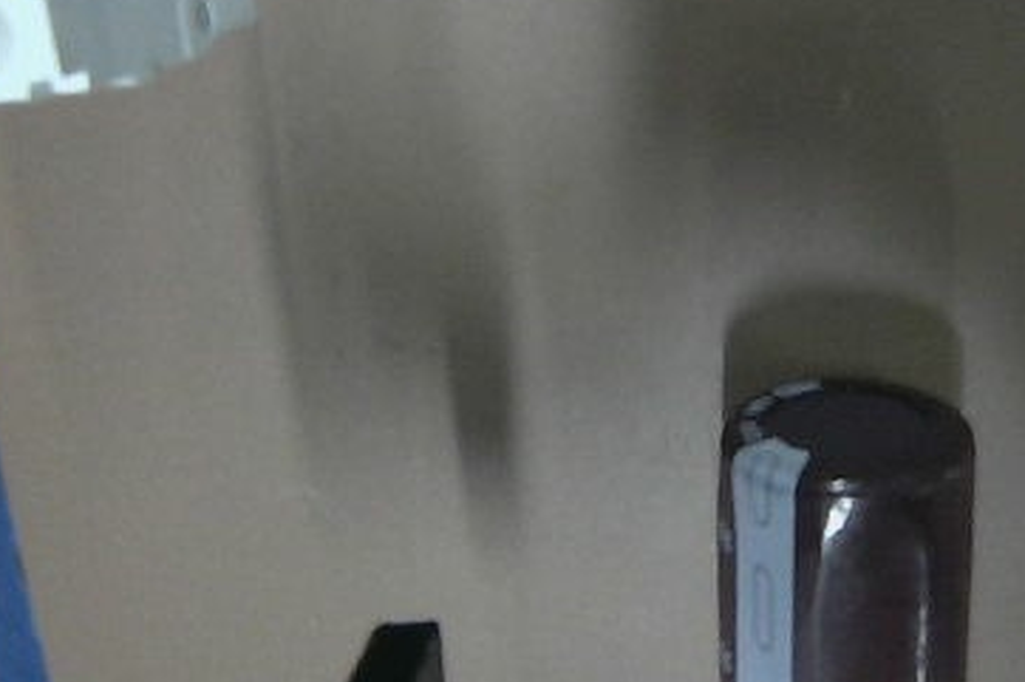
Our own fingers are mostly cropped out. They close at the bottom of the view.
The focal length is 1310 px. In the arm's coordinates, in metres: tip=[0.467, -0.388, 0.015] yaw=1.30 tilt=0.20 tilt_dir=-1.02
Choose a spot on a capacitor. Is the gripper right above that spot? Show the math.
Capacitor: at (848, 479)
Spot straight below the gripper: (797, 658)
Offset right in the image ≈ 0.006 m
Offset up in the image ≈ 0.029 m
Image right, in the arm's axes = (cos(yaw), sin(yaw)) = (cos(1.30), sin(1.30)) = (0.267, 0.964)
Image up, in the arm's axes = (-sin(yaw), cos(yaw)) = (-0.964, 0.267)
Move = offset right × image right + offset up × image up = 0.006 × (0.267, 0.964) + 0.029 × (-0.964, 0.267) = (-0.026, 0.014) m
Target = tip + move = (0.467, -0.388) + (-0.026, 0.014) = (0.441, -0.374) m
Distance to move = √((-0.026)² + 0.014²) = 0.030 m
Lined up (within 0.02 m)? 0.030 ≥ 0.02, so no
